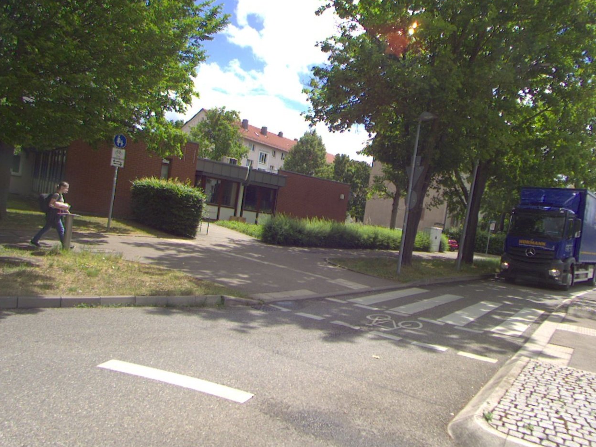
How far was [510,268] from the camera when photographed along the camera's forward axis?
18.8m

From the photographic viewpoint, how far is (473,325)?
29.8 feet

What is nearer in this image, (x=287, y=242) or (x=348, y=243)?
(x=287, y=242)

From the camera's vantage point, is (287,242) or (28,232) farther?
(287,242)

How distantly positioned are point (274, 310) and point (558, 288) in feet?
50.0

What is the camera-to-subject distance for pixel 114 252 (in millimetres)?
11711

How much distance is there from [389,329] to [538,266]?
12.9m

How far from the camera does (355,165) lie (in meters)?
76.8

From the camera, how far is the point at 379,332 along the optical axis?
749cm

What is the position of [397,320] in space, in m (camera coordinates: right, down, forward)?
(1.84, 1.72, 8.64)

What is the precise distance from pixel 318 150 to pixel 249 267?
179ft

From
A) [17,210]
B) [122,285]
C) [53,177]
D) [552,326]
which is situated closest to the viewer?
[122,285]

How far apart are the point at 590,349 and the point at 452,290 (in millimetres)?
6259

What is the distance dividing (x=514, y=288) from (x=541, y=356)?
10882 mm

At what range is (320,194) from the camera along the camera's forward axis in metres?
31.0

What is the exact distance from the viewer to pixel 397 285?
44.5 feet

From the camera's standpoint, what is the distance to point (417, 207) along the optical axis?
17252 mm

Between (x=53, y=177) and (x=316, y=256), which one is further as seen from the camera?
(x=53, y=177)

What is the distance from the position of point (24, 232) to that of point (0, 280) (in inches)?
236

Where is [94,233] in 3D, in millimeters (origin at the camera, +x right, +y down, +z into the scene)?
(-5941, 300, 13933)

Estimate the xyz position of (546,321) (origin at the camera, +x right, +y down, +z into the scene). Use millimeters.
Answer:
(5490, 2078, 10275)

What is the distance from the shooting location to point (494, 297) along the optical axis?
44.4 ft

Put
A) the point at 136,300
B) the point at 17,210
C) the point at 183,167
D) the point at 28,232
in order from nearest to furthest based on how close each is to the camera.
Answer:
the point at 136,300, the point at 28,232, the point at 17,210, the point at 183,167
